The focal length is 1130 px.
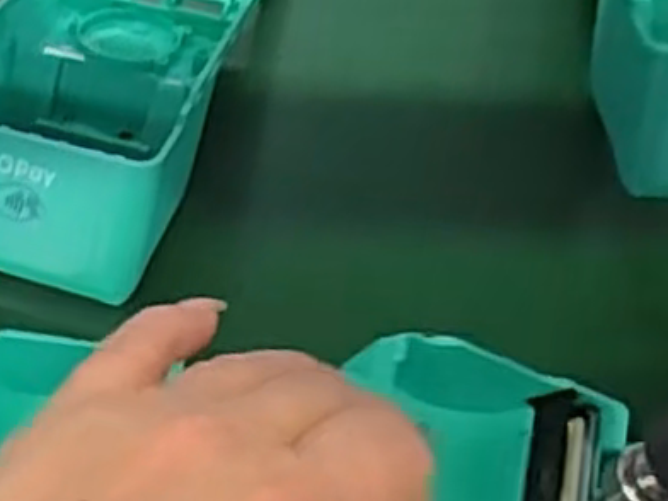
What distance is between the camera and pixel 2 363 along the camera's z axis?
1.050 ft

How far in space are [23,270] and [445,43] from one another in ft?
0.646

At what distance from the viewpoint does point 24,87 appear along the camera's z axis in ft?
1.307

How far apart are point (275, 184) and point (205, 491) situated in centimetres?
22.8

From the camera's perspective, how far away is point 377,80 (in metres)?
0.448

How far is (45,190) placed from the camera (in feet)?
1.116

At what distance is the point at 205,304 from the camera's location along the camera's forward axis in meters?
0.288

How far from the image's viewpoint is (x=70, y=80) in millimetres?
403

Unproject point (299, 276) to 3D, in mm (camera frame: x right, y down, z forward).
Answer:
(-14, 10, 436)

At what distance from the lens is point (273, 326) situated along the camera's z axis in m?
0.434

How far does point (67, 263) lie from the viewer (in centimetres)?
34.9

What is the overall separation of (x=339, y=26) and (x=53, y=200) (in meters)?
0.164

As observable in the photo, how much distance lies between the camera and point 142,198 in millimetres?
343

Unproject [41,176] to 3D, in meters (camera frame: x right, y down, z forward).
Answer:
(-0.089, -0.023, 0.339)

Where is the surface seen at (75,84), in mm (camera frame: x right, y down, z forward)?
(-92, -60, 403)
